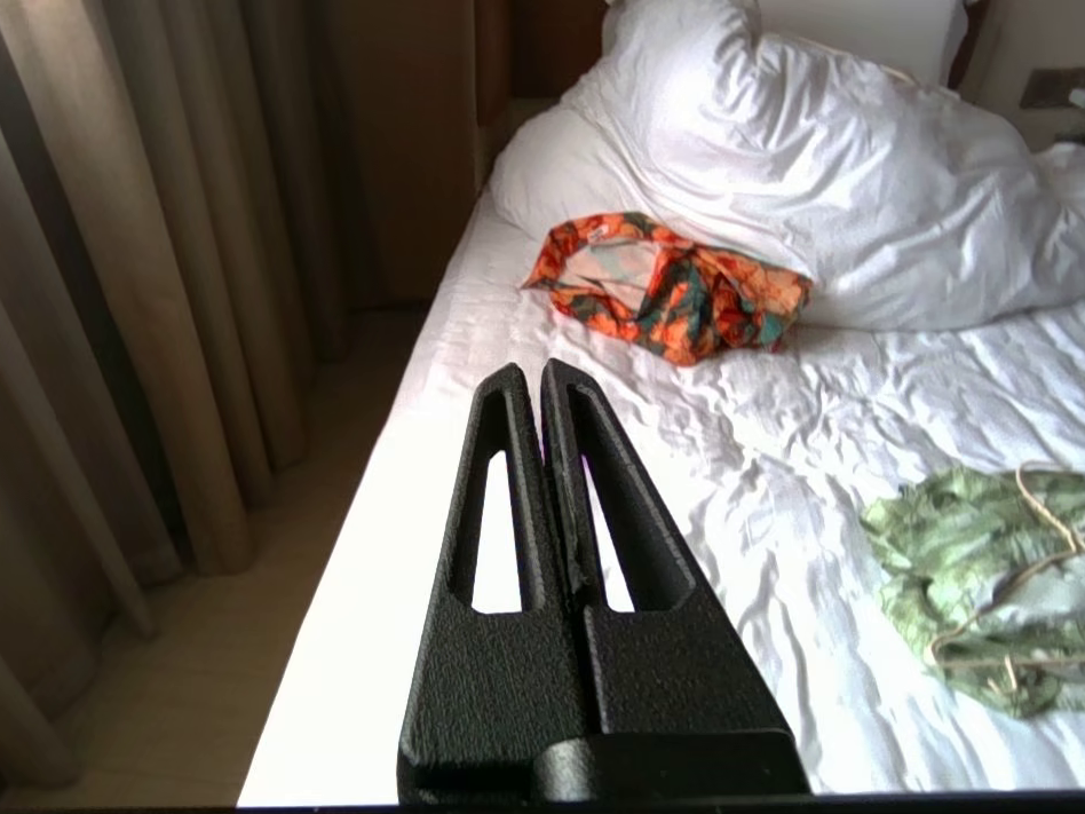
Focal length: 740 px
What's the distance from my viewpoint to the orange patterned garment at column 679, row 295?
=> 110 cm.
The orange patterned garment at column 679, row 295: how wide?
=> 19 cm.
